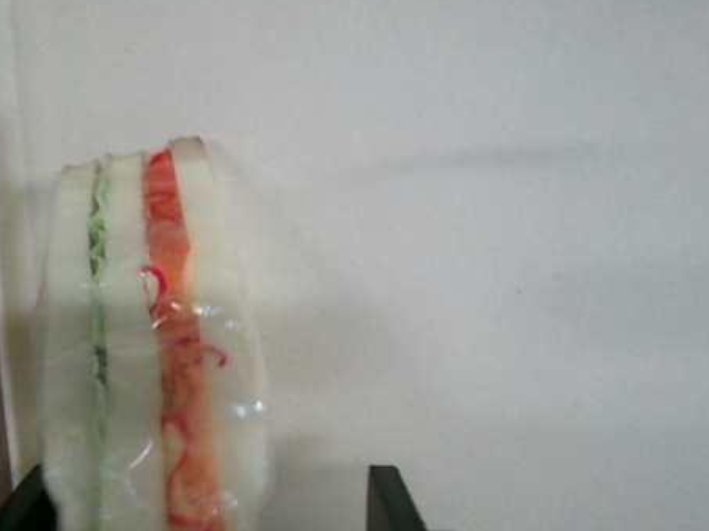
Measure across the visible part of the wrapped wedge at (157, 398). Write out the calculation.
Physical size: about 5.0 cm
Edge pixels: (39, 402), (266, 395)
Size in the image = sqrt((266 - 39)^2 + (402 - 395)^2) = 227 px
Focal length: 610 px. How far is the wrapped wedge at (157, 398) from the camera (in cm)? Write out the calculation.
Depth = focal length * physical size / size in the image = 610 * 5.0 / 227 = 13.4 cm
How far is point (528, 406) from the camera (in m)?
0.214
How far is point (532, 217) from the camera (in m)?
0.208
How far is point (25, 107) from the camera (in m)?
0.201
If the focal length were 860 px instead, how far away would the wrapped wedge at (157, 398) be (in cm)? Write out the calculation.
Depth = focal length * physical size / size in the image = 860 * 5.0 / 227 = 18.9 cm
